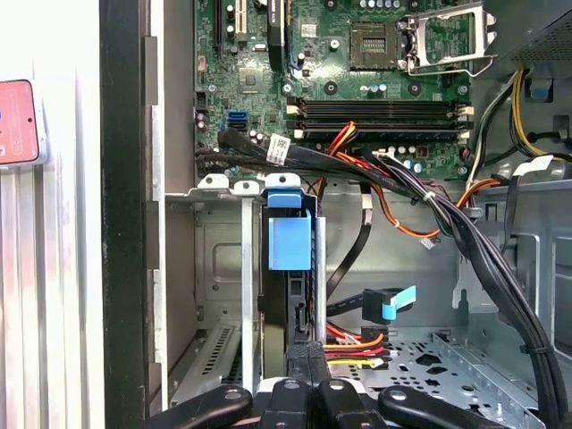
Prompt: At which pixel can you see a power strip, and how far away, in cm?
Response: Not in frame.

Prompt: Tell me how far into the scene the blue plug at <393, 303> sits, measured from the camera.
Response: 15.4 centimeters.

